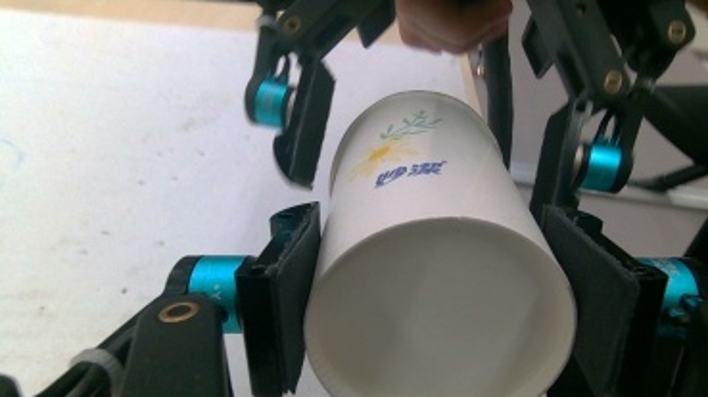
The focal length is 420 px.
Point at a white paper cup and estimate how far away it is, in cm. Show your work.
Location: (440, 317)
Endpoints: (306, 330), (530, 215)
Apparent size = sqrt((530 - 306)^2 + (330 - 215)^2) = 252 px
True size: about 5.0 cm
Distance from the camera = focal length * true size / apparent size = 420 * 5.0 / 252 = 8.3 cm
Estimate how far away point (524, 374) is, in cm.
8.3
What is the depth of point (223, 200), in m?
0.257
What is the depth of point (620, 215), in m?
1.154
